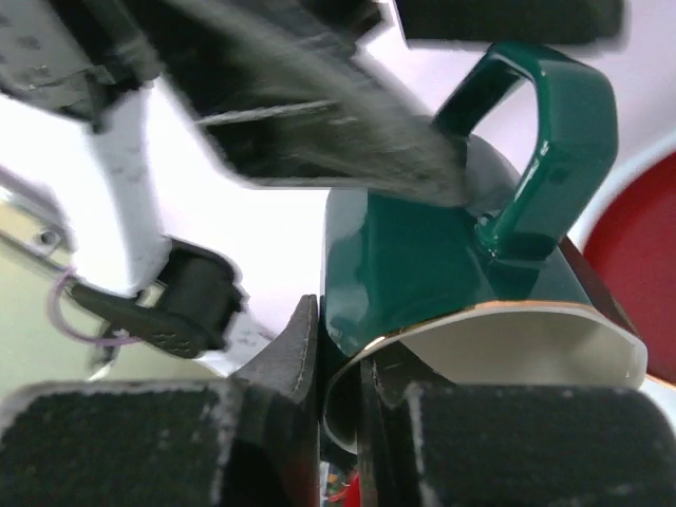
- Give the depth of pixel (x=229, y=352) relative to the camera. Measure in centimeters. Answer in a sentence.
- Along the camera's viewing axis, pixel (x=229, y=352) is 43.5cm out.
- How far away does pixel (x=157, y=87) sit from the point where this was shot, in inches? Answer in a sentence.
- The range from the camera to pixel (x=157, y=87) is 24.2in.
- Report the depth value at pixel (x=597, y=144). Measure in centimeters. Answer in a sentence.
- The camera sees pixel (x=597, y=144) at a depth of 8.4cm.
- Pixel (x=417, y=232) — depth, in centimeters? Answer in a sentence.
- From where the picture was taken, pixel (x=417, y=232) is about 11.6cm away.
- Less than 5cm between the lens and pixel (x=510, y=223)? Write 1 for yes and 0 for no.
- 0
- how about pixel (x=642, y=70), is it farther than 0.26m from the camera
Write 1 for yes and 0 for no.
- 1
